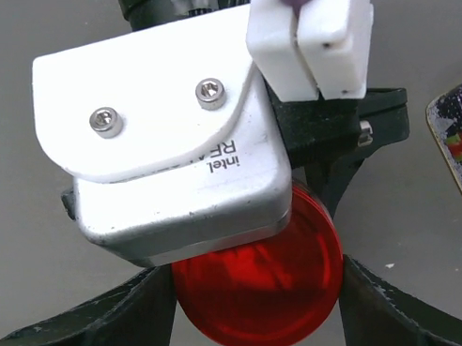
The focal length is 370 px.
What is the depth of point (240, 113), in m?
0.07
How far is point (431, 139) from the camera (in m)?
0.27
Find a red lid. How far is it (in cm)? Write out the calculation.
Position in the image: (260, 295)
Endpoints: (198, 327), (337, 236)
Size in the image = √((337 − 198)² + (327 − 236)²) = 166 px
Physical size ≈ 6.1 cm
Distance = focal length × physical size ÷ size in the image = 370 × 6.1 ÷ 166 = 13.6 cm
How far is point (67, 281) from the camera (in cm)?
25.6
